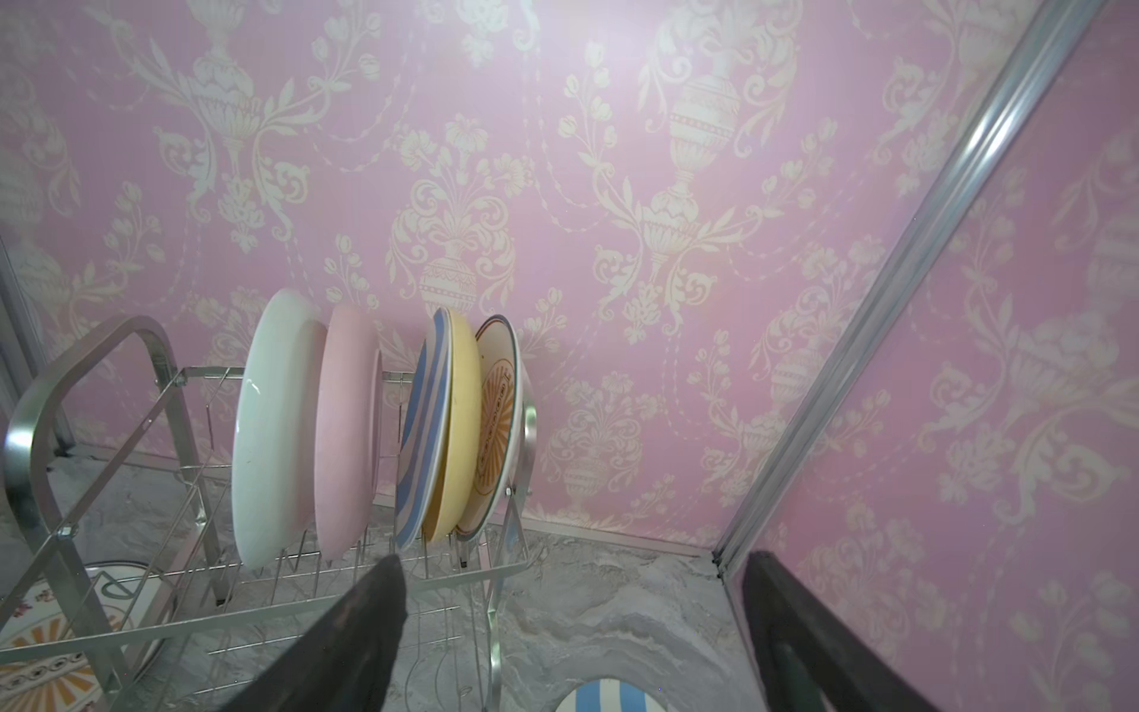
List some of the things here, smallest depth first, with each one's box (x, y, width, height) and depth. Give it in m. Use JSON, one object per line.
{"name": "white plate", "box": [231, 289, 96, 279], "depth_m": 0.254}
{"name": "pink plate", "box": [314, 304, 68, 257], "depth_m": 0.273}
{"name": "yellow plate", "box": [423, 309, 59, 232], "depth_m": 0.297}
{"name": "blue striped plate", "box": [396, 308, 55, 241], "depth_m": 0.319}
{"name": "orange patterned plate", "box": [456, 315, 68, 226], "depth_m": 0.355}

